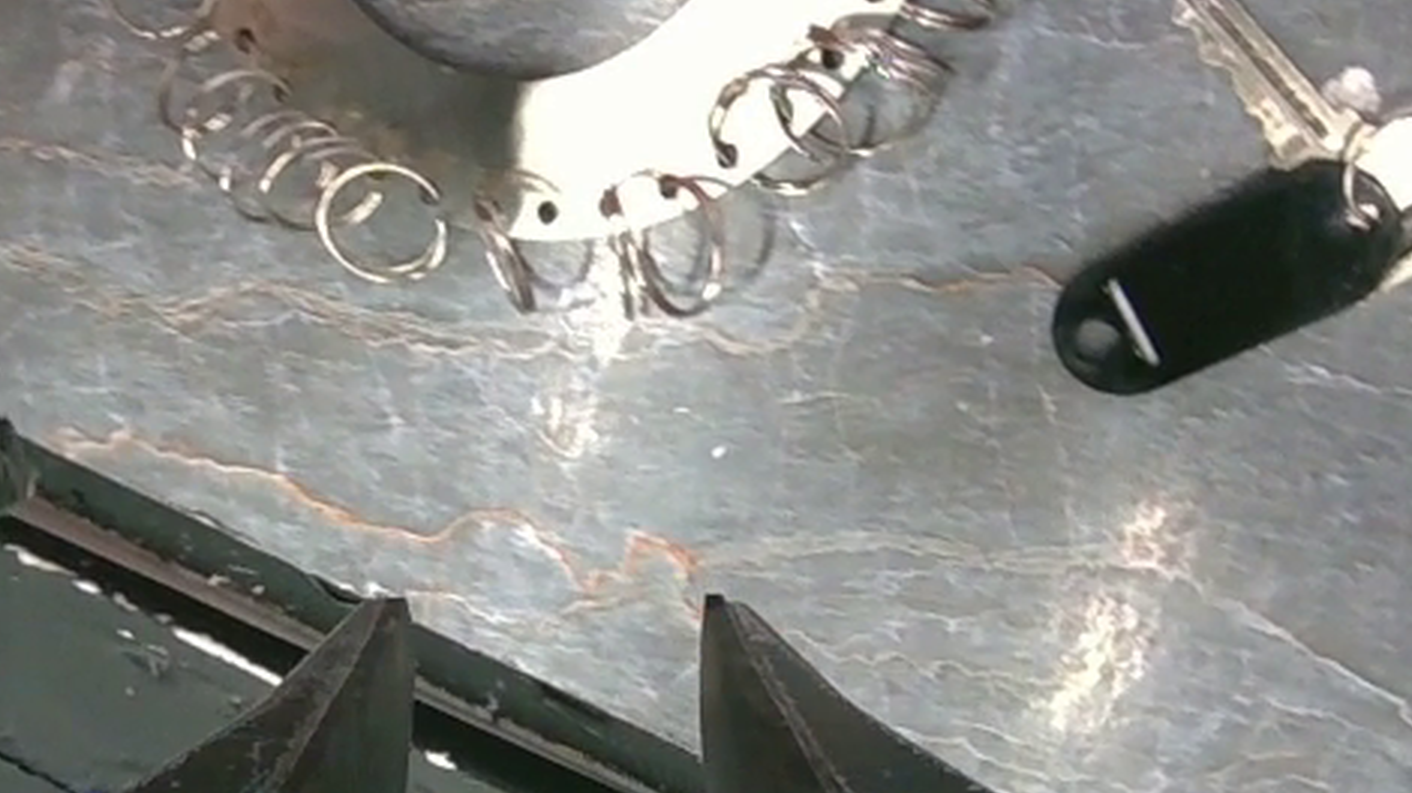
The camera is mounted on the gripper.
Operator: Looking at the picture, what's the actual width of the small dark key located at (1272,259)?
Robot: That'd be about 2.2 centimetres.
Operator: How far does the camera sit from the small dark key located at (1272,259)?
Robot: It's 18.5 centimetres away.
